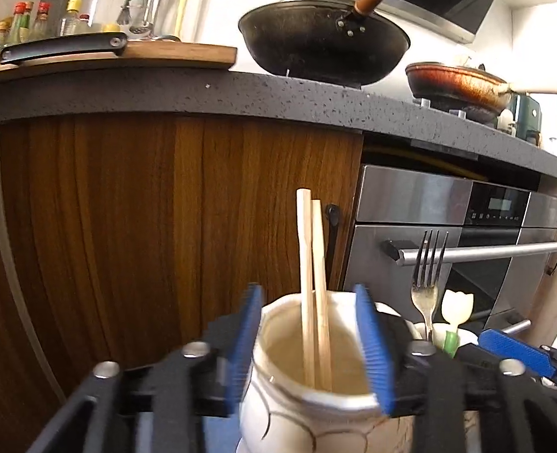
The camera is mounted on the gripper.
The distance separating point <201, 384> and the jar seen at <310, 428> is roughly 64 mm.
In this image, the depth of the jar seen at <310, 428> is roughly 107 mm.
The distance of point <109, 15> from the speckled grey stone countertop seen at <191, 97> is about 743 mm.
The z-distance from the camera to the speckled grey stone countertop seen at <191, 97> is 265 mm.
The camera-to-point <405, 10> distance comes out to 746 mm.
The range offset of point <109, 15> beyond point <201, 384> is 558 mm.
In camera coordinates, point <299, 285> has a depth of 393 mm.
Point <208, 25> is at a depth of 724 mm.
